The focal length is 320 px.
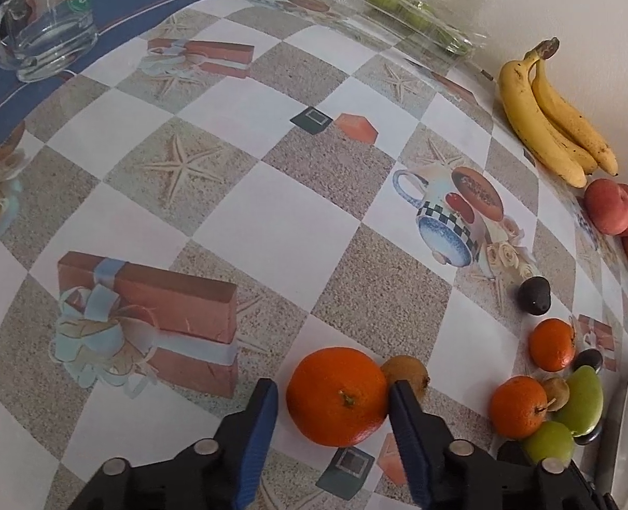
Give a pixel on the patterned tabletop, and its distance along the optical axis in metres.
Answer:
[231,218], 0.154 metres

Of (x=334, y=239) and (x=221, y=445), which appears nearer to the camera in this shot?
(x=221, y=445)

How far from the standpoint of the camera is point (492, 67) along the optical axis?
1.152 ft

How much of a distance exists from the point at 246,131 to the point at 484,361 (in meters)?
0.197

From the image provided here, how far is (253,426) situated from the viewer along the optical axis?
8.4 cm

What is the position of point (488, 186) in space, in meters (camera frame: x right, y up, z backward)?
(0.138, 0.060, -0.227)

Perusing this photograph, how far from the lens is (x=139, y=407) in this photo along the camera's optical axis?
0.350ft

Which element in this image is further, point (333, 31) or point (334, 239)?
point (333, 31)

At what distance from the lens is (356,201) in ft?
0.593

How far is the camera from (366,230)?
0.174 m

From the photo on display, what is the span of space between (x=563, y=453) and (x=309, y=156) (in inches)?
9.16

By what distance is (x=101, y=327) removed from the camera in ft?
0.377

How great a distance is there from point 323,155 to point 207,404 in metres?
0.149

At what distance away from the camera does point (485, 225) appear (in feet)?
0.680

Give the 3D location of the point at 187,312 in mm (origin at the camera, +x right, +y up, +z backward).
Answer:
(-55, -24, -129)

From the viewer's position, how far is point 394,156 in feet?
0.674

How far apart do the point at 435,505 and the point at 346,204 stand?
0.498ft
